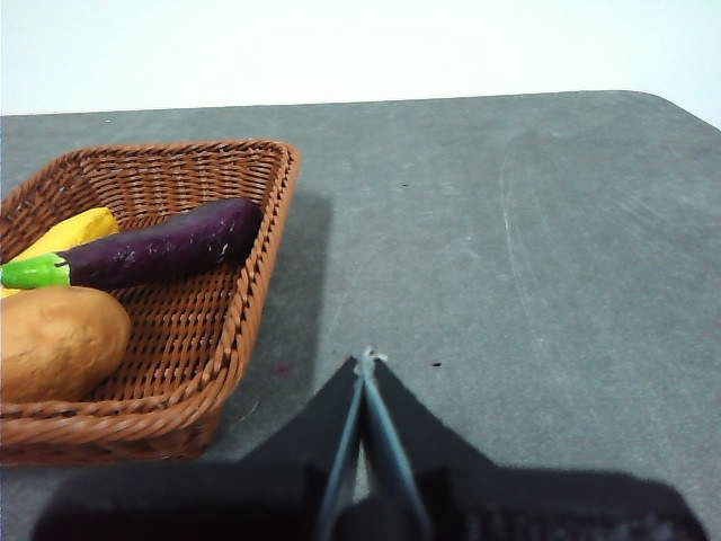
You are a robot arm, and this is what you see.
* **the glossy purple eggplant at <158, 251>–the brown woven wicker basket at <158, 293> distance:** 2 inches
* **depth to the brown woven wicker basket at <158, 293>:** 13 inches
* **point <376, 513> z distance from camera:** 3 inches
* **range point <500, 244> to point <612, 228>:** 4 inches
